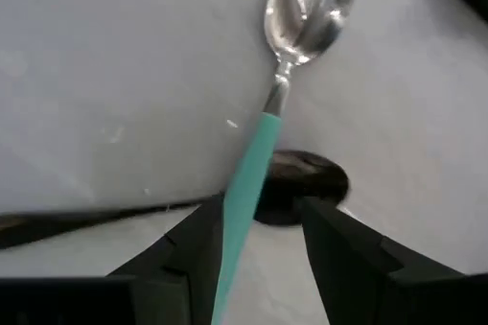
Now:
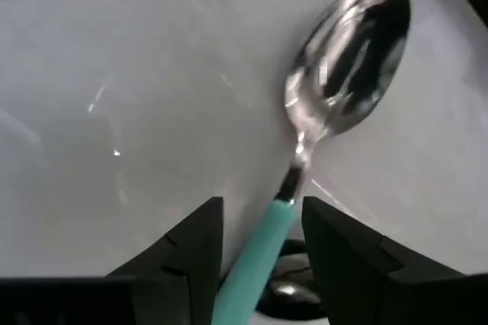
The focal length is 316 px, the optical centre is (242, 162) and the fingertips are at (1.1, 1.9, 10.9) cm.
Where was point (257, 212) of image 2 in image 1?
[248, 129]
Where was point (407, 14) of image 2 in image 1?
out of view
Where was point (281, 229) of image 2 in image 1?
[270, 138]
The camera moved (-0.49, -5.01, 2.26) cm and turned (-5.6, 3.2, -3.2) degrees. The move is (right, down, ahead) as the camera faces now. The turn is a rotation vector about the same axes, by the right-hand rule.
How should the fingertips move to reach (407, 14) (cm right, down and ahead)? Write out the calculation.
Same point in image 1: out of view, so can't triangulate
Depth by eye ≈ 12.8 cm
Right of the camera ≈ 6.8 cm
Down from the camera ≈ -6.1 cm
From the fingertips = (right, down, depth) − fingertips = (6.8, -6.1, 12.8) − (1.1, 1.9, 10.9) = (5.7, -8.0, 1.9) cm
If I closed now, would that point be between the fingertips? no
